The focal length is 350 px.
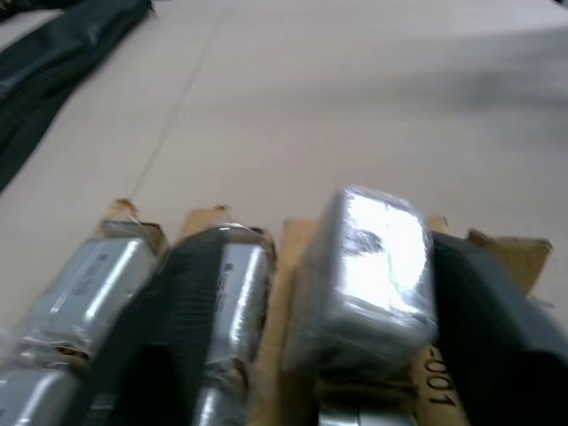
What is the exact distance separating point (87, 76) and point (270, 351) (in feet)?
1.286

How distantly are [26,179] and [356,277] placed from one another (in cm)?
27.4

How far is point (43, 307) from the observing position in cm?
10.7

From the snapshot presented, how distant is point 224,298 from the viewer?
0.336 ft

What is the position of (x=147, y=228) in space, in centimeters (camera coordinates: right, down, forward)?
(-5.3, 0.5, 13.3)

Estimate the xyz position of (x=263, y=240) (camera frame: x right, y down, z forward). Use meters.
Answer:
(-0.008, 0.009, 0.121)

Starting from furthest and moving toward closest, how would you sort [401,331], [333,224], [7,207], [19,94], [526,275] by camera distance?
[19,94] → [7,207] → [526,275] → [333,224] → [401,331]

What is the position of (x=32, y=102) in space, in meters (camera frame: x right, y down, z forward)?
(-0.215, -0.096, 0.292)

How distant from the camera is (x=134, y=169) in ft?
0.800

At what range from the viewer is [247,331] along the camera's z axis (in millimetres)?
98

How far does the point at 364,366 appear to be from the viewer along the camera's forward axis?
0.078 metres

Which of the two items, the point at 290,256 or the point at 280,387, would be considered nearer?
the point at 280,387

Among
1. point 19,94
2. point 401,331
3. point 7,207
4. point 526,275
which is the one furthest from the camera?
point 19,94

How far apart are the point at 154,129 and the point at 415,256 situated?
0.256 m

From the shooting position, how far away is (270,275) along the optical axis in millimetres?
118

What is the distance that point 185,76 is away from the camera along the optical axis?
13.58 inches

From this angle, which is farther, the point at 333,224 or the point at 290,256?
the point at 290,256

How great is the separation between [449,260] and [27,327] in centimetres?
11.9

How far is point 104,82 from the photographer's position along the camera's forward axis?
0.358m

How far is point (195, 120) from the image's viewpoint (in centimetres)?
28.2

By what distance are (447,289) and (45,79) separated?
0.367 meters

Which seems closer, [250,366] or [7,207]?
[250,366]

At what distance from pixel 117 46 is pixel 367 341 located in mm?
487
